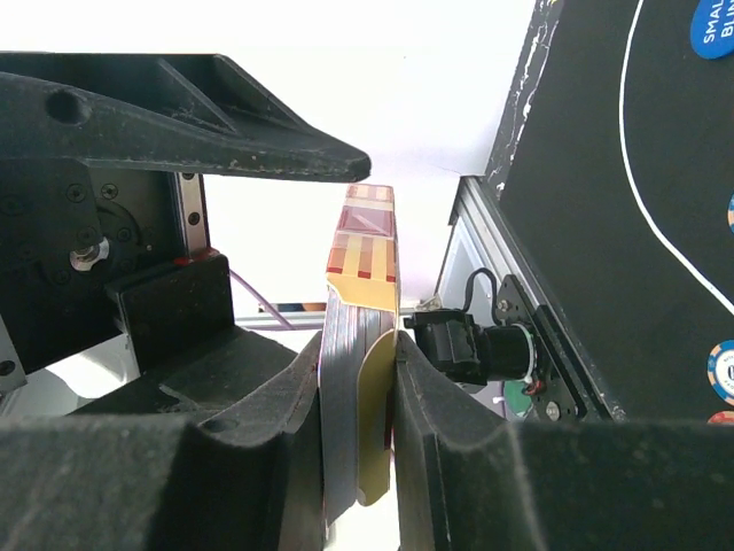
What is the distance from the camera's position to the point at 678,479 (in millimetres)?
31

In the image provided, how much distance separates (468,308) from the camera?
26.73 inches

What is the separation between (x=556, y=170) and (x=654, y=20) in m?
0.153

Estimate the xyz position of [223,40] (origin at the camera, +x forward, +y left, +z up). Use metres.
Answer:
(0.533, 0.173, 0.286)

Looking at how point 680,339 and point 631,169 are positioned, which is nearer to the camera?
point 680,339

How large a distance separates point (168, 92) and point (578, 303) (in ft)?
1.304

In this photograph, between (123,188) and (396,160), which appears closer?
(123,188)

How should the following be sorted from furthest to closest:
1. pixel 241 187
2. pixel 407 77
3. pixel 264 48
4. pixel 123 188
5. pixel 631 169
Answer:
1. pixel 241 187
2. pixel 407 77
3. pixel 264 48
4. pixel 631 169
5. pixel 123 188

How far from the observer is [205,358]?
0.195 meters

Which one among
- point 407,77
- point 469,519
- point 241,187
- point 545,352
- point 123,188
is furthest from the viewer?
point 241,187

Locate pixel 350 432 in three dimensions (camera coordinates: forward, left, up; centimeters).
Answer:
(11.5, 0.4, -3.9)

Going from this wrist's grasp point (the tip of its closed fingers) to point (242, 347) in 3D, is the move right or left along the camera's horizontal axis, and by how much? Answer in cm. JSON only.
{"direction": "left", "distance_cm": 5.5}

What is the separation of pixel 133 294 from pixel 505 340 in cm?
40.0

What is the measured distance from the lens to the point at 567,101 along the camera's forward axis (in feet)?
1.441

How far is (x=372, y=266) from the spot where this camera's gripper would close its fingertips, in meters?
0.031

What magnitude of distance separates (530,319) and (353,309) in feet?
1.439

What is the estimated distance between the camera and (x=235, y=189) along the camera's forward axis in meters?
0.674

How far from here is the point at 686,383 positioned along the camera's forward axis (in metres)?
0.307

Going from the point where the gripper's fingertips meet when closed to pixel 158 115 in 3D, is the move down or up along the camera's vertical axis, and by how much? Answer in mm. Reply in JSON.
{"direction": "up", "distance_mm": 64}

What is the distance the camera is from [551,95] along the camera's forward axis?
0.466 m

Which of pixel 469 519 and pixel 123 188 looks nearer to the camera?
pixel 469 519

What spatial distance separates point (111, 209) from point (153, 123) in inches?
2.59

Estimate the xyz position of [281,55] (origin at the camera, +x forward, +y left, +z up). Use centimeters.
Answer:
(55.3, 10.6, 27.7)

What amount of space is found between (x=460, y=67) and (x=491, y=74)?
44 millimetres

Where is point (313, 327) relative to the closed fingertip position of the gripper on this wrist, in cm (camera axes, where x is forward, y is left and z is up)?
(66.2, 9.5, -6.6)

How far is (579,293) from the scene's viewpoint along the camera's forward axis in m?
0.426

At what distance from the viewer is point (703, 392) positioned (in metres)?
0.294
